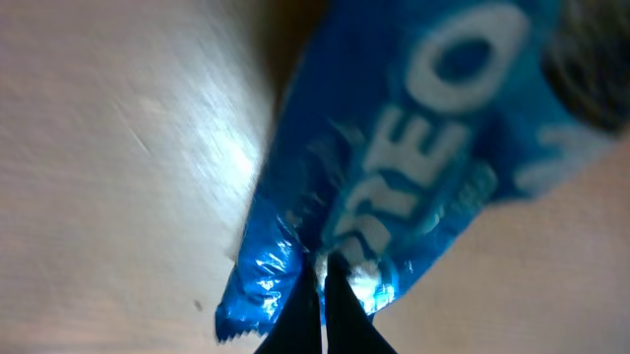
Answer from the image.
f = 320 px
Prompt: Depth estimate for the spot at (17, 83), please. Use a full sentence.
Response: The camera is separated from the spot at (17, 83) by 8.1 cm.

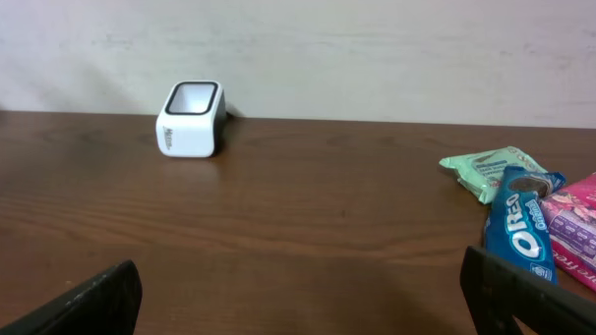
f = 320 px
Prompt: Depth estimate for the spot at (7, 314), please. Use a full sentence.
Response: The camera is separated from the spot at (7, 314) by 26.4 cm.

